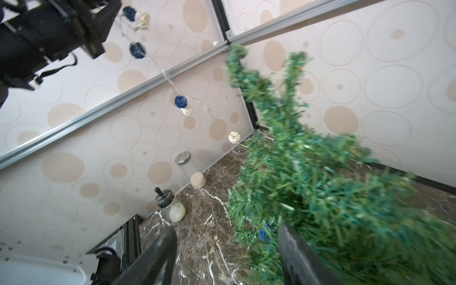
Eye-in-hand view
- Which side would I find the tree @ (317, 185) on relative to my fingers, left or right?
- Right.
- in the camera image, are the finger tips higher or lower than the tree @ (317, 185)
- Lower.
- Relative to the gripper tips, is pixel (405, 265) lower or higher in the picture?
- Lower.
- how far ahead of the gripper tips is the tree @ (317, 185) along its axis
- 4.0 centimetres.
